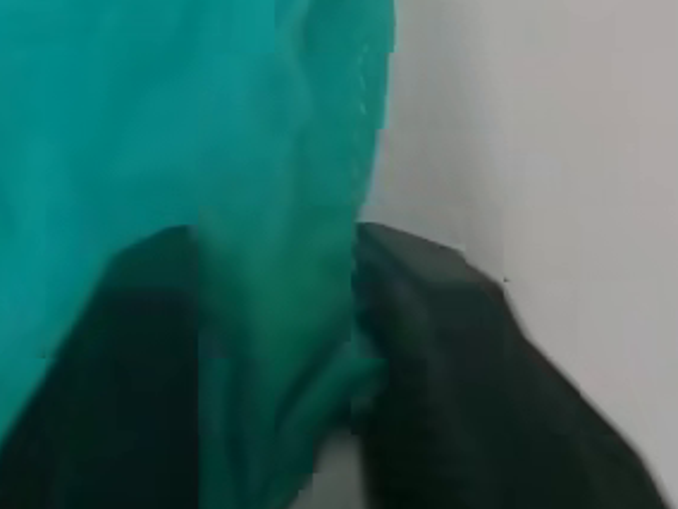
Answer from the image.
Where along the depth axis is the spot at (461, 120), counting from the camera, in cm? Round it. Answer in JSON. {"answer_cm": 11}
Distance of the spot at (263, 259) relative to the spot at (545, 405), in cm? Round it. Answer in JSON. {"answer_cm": 3}
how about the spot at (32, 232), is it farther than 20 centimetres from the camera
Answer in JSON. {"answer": false}
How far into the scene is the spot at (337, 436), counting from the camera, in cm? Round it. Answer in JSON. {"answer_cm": 9}
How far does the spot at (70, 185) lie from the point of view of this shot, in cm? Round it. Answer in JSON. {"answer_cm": 10}
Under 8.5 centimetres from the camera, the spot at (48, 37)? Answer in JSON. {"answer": false}
